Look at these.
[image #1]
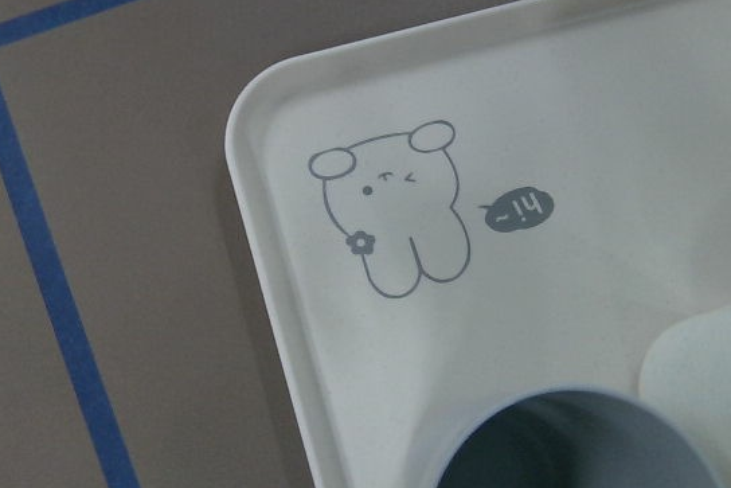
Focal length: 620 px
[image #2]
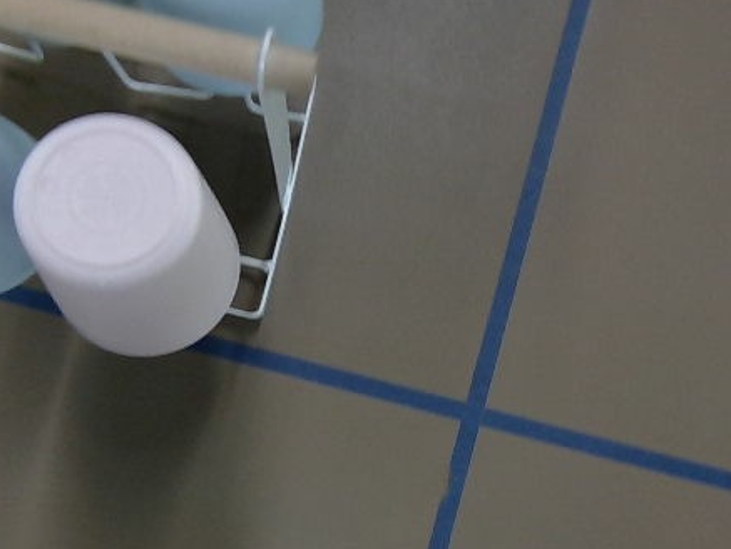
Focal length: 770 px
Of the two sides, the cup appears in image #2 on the left.
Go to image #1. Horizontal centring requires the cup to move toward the left.
